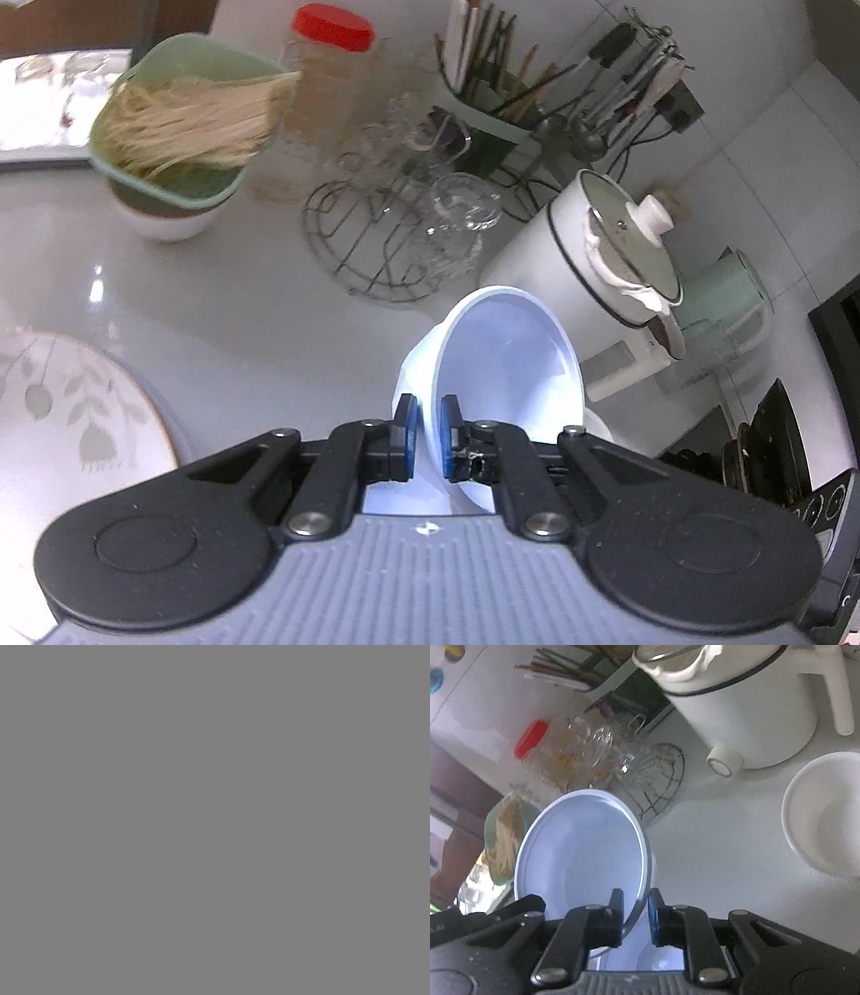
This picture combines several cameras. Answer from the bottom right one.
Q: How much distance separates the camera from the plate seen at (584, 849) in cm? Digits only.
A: 19
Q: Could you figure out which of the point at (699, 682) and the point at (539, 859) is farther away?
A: point at (699, 682)
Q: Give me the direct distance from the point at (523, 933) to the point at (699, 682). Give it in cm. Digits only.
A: 24
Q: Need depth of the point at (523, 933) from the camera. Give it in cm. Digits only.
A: 7
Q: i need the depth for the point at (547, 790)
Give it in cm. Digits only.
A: 48
